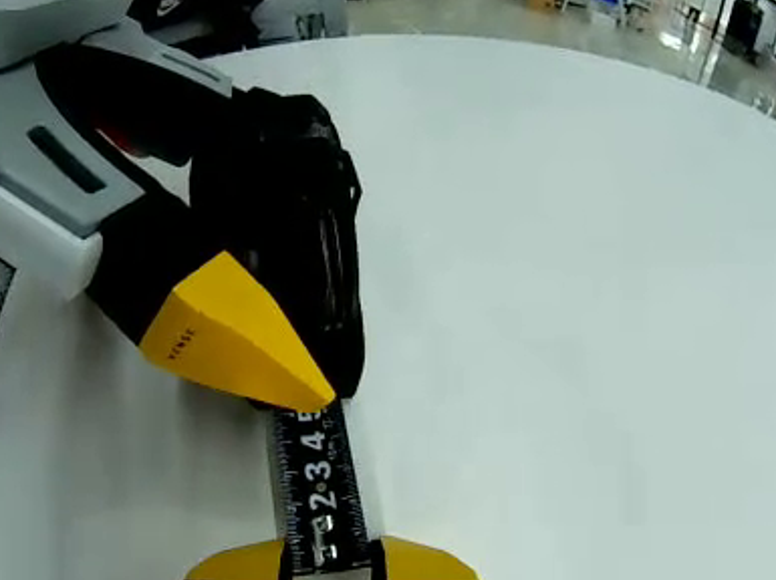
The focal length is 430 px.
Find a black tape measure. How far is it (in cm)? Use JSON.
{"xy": [325, 536], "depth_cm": 10.6}
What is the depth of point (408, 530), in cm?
12.5
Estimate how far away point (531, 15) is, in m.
2.622
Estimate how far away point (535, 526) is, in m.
0.122
